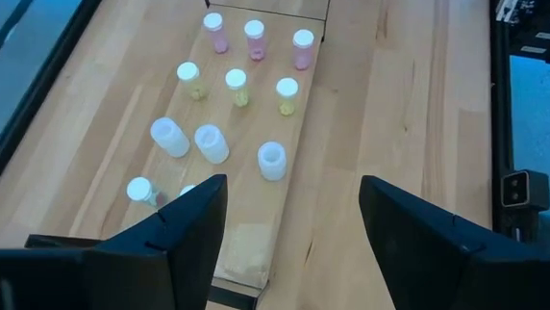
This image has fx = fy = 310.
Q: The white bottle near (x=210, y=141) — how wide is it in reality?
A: 3.2 cm
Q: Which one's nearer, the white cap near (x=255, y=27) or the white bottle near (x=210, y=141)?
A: The white bottle
